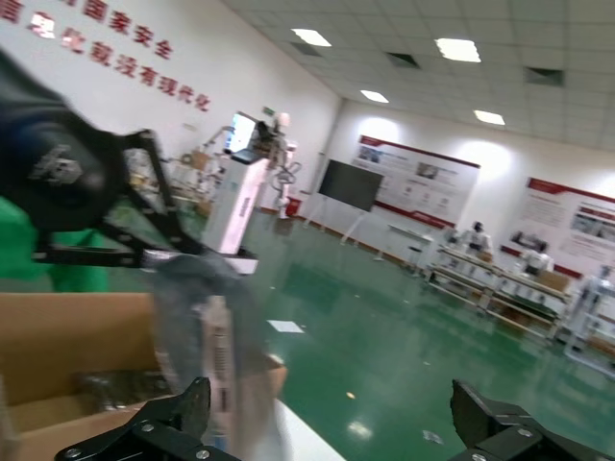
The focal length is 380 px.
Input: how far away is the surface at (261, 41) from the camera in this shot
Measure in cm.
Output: 635 centimetres
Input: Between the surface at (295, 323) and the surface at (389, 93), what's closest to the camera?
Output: the surface at (295, 323)
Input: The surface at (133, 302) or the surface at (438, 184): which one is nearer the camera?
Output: the surface at (133, 302)
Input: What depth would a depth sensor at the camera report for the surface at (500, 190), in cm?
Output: 597 centimetres
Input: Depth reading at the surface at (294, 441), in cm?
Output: 62 centimetres
